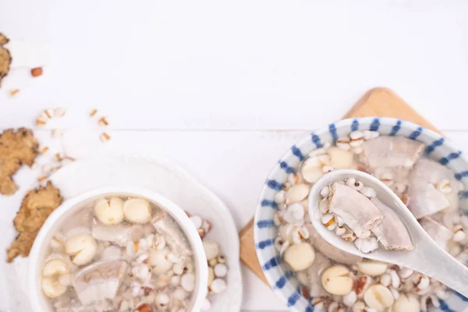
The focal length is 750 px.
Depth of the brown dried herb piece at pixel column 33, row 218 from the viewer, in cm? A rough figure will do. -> Approx. 52 centimeters
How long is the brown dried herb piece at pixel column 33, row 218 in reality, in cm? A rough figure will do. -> Approx. 6 centimeters
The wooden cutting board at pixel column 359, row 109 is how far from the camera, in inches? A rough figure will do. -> Approx. 20 inches
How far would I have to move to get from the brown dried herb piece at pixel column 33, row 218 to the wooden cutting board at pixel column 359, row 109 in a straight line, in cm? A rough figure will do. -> Approx. 24 centimeters
